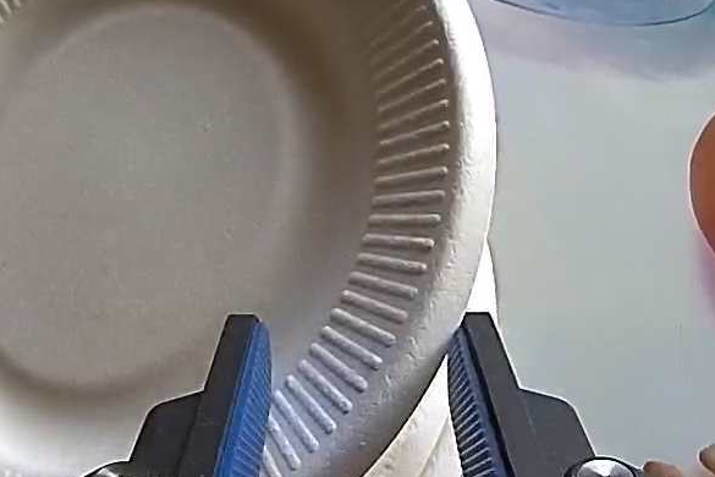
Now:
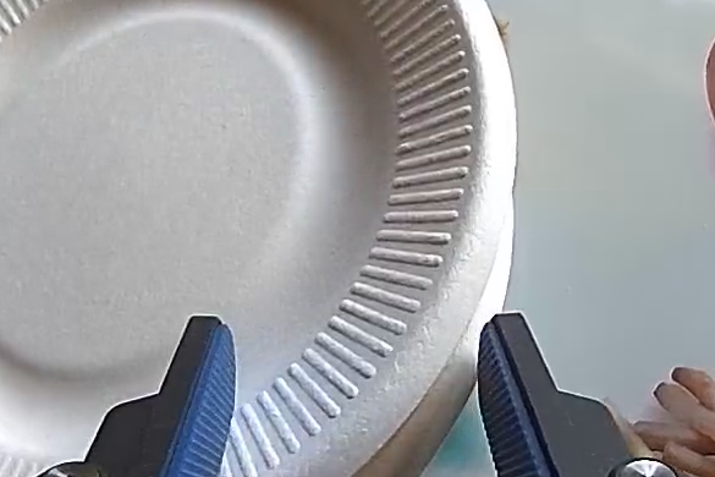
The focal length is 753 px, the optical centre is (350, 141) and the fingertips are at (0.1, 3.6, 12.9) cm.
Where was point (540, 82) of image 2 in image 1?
[529, 179]
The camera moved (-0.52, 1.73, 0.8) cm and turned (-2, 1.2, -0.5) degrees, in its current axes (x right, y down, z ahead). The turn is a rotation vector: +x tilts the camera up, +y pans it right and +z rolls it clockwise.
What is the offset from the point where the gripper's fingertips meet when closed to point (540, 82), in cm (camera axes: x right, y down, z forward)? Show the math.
Match in image 1: (529, 179)
Lens distortion: small
Corrected for the turn = (529, 179) rotated by (2, -1.2, 0.5) degrees = (512, 154)
Parallax in y = 154 - 82 = 72 px
Pixels from centre = 154 - 141 = 13 px
Depth = (focal length * move down - pixels from centre * move ahead) / parallax = (753 * 1.73 - 13 * 0.8) / 72 = (1302.69 - 10.4) / 72 = 1292.29 / 72 = 17.9 cm
Right of the camera = (x - centre x) * depth / focal length = (540 - 350) * 17.9 / 753 = 4.5 cm
Down from the camera = (y - centre y) * depth / focal length = (82 - 141) * 17.9 / 753 = -1.4 cm
From the fingertips = (right, down, depth) - fingertips = (4.5, -1.4, 17.9) - (0.1, 3.6, 12.9) = (4.4, -5.0, 5.0) cm
Would closing now pinch that exact spot? no
